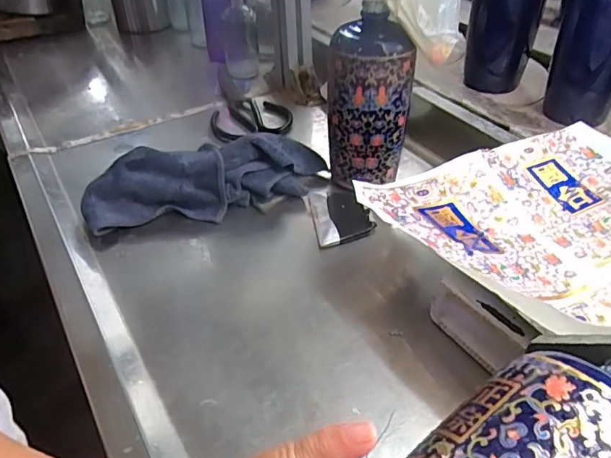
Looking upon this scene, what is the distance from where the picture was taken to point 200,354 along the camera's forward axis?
0.39 metres

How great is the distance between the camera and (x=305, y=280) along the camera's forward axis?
450mm

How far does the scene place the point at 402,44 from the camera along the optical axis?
46.4 cm

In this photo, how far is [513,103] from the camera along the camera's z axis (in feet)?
2.15

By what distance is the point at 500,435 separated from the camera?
194 mm

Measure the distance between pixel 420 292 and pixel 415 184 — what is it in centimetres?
9.9

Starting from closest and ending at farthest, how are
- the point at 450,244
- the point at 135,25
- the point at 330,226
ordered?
the point at 450,244 < the point at 330,226 < the point at 135,25

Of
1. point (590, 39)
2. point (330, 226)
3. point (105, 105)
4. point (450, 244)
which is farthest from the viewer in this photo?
point (105, 105)

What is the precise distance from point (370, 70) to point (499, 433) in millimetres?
346

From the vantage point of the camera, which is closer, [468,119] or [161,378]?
[161,378]

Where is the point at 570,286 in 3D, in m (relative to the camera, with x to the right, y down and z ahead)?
(0.200, 0.043, 0.377)

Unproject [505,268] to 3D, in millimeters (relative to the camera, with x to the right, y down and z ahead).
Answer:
(148, 29, 368)

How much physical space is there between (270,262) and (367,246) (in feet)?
0.32

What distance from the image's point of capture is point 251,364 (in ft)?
1.25

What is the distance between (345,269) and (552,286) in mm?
174

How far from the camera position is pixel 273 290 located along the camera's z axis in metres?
0.44

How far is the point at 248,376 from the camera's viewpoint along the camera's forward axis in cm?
37.2

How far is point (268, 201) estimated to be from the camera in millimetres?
533

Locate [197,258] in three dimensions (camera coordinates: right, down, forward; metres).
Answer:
(-0.103, 0.028, 0.477)

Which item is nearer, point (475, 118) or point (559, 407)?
point (559, 407)

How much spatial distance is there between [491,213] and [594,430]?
26.0 centimetres

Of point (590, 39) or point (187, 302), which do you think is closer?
point (187, 302)

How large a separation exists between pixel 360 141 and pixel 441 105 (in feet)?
0.59
